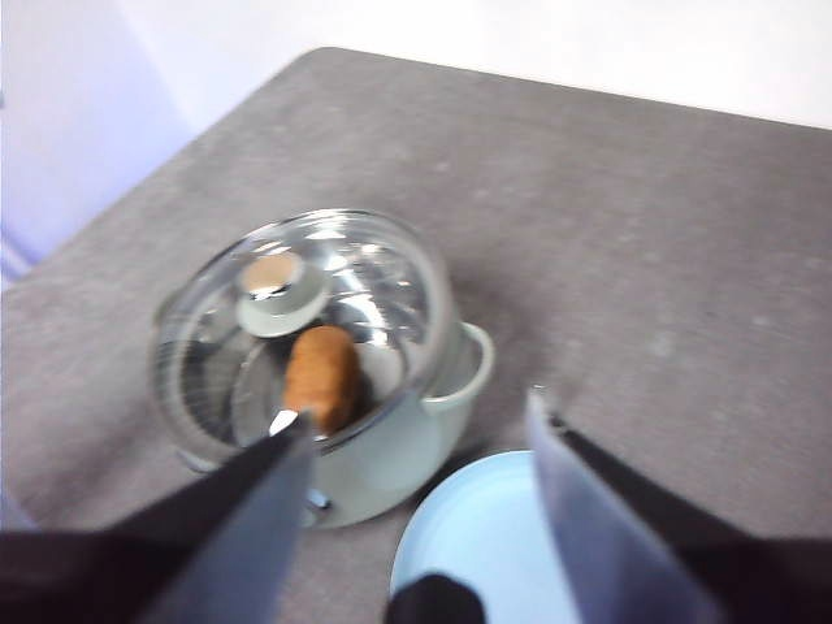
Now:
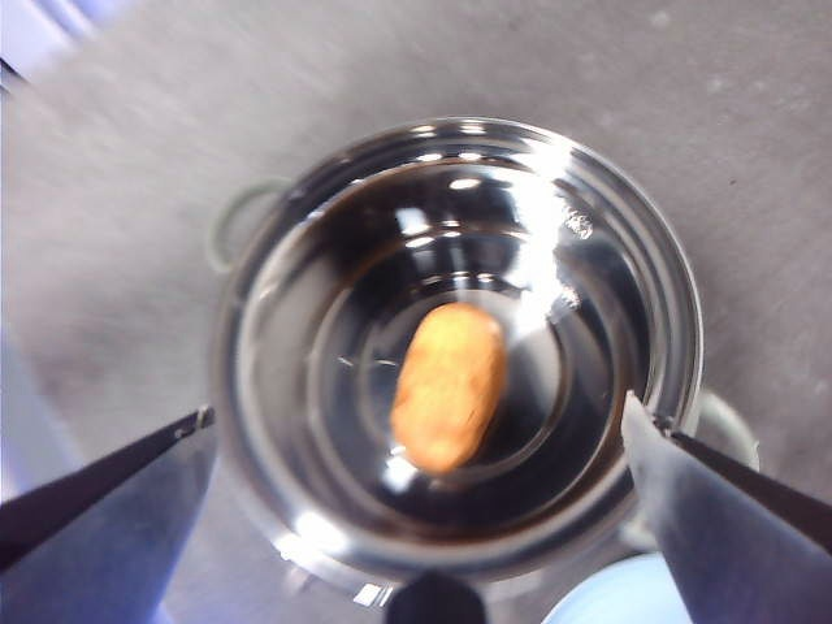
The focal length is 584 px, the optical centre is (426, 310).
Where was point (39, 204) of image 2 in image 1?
[20, 377]
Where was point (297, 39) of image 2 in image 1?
[206, 227]
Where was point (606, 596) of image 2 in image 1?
[466, 500]
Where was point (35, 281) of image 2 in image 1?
[20, 429]
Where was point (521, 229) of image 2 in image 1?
[354, 276]
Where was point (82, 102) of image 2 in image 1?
[50, 302]
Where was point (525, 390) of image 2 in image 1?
[386, 384]
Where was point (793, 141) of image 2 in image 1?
[535, 203]
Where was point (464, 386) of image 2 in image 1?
[326, 364]
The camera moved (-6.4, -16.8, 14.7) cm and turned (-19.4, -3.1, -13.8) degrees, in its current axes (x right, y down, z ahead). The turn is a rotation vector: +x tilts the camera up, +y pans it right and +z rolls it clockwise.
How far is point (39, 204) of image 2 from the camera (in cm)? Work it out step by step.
In image 1: (20, 377)
Lens distortion: small
Without the rotation = (20, 377) rotated by (19.4, 3.1, 13.8) degrees = (67, 82)
Parallax in y = 82 − 204 = -122 px
Pixels from centre = 82 − 310 = -228 px
Depth = (focal length × move down − pixels from centre × move ahead) / parallax = (584 × (-16.8) − (-228) × 14.7) / (-122) = (-9811.2 − (-3351.6)) / (-122) = -6459.6 / (-122) = 52.9 cm
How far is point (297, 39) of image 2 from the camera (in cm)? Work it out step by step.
In image 1: (206, 227)
Lens distortion: small
Without the rotation = (206, 227) rotated by (19.4, 3.1, 13.8) degrees = (270, -43)
Parallax in y = -43 − 39 = -82 px
Pixels from centre = -43 − 310 = -353 px
Depth = (focal length × move down − pixels from centre × move ahead) / parallax = (584 × (-16.8) − (-353) × 14.7) / (-82) = (-9811.2 − (-5189.1)) / (-82) = -4622.1 / (-82) = 56.4 cm
